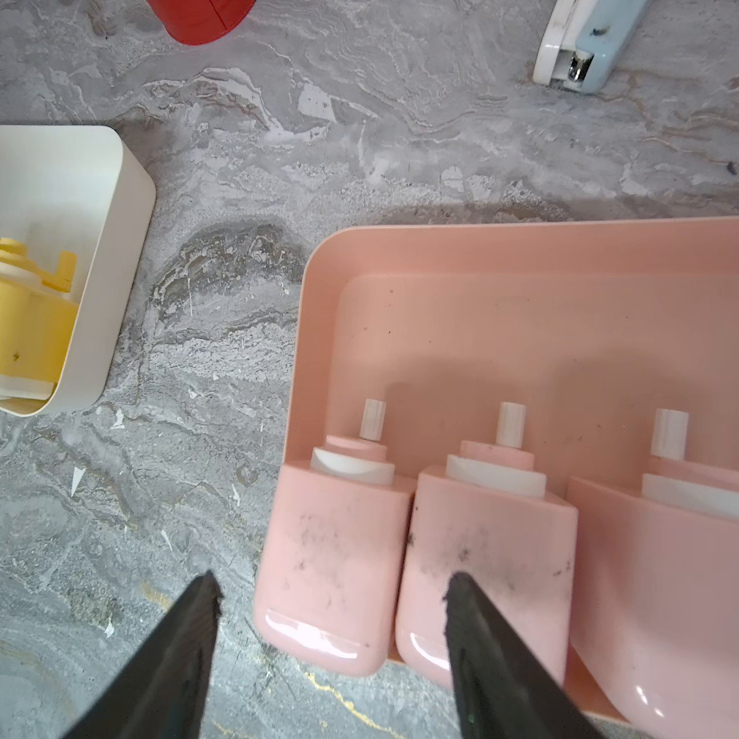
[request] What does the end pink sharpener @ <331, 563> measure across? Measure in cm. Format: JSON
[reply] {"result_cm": 5.2}
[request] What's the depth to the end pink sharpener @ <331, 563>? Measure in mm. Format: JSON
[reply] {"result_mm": 149}
